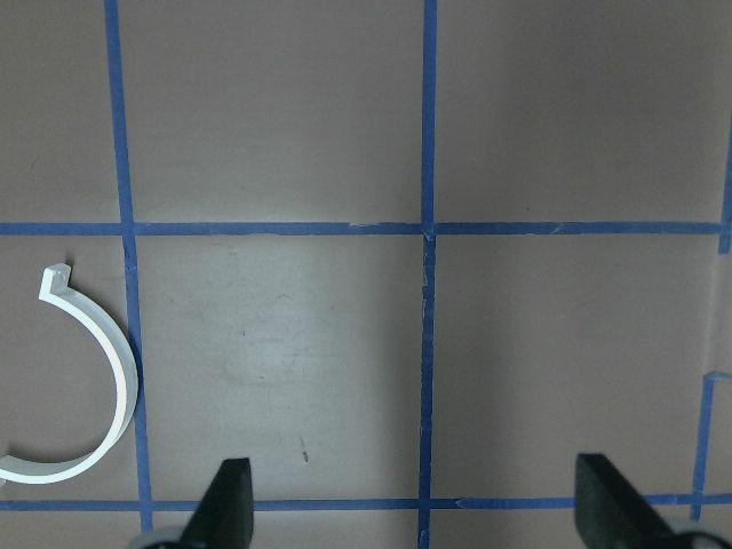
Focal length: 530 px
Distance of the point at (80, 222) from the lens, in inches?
16.5 inches

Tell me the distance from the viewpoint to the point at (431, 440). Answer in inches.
17.8 inches

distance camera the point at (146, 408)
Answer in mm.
444 millimeters

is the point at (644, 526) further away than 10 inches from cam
no

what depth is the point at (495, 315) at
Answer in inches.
17.2 inches

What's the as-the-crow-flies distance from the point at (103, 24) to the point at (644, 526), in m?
0.454 meters

